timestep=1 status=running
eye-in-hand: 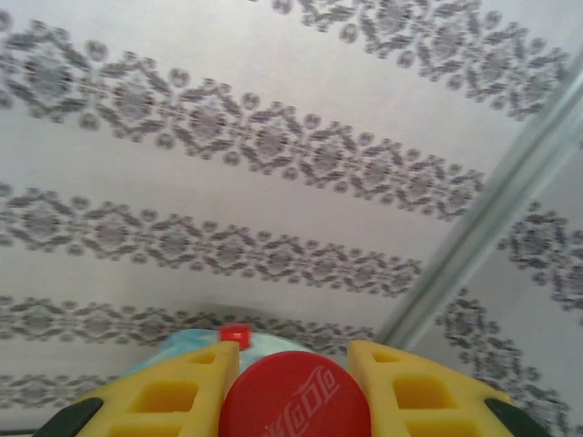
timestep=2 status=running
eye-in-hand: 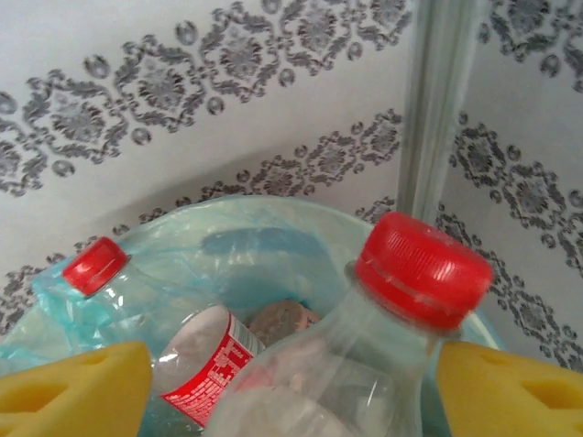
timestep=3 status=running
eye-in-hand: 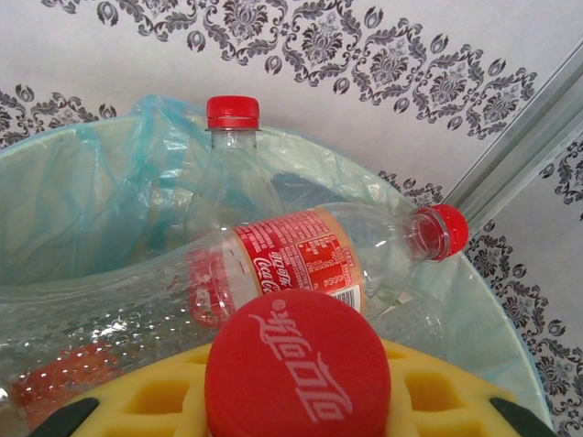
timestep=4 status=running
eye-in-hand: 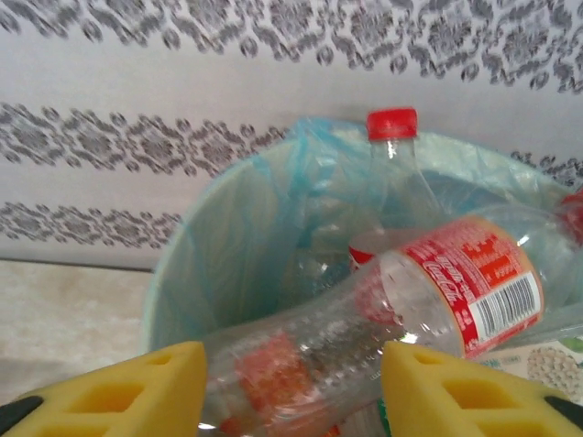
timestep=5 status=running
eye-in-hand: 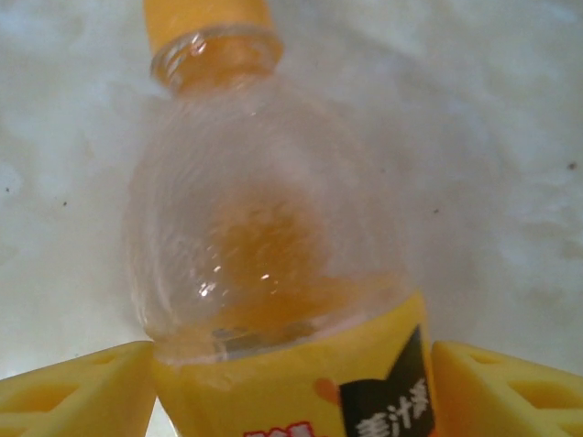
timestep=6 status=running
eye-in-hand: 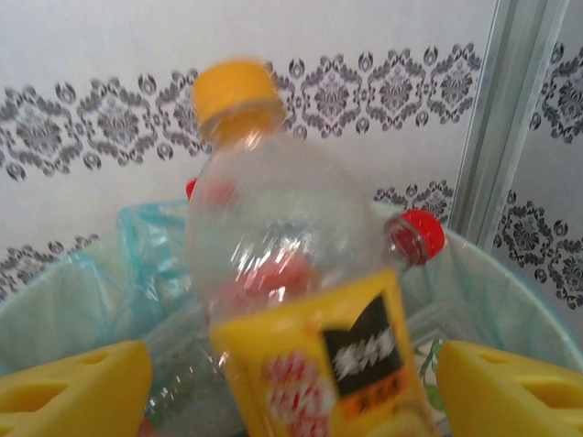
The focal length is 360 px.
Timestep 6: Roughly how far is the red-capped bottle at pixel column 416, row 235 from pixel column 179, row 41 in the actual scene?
Roughly 22.0 cm.
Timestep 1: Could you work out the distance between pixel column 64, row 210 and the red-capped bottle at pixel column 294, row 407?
Roughly 33.1 cm.
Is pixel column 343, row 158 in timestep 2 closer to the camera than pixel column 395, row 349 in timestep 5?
No.
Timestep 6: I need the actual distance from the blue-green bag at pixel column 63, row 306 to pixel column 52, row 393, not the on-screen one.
Roughly 15.5 cm.
